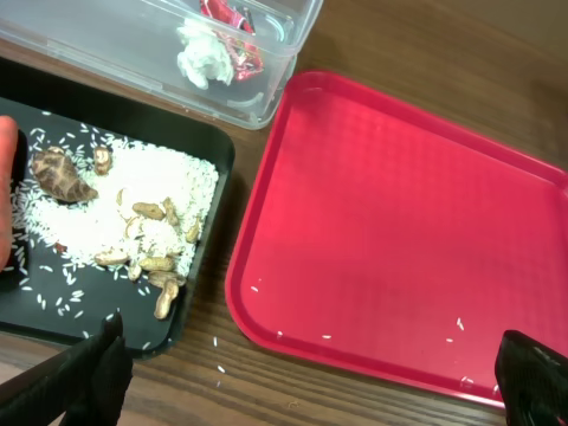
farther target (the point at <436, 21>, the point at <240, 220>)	the point at <436, 21>
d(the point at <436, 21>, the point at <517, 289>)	39.6 centimeters
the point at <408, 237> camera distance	37.3 centimeters
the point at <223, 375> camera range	28.4 centimeters
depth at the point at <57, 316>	27.1 centimeters
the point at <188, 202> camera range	32.2 centimeters
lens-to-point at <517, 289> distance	38.2 centimeters
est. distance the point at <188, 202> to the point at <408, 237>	21.0 centimeters
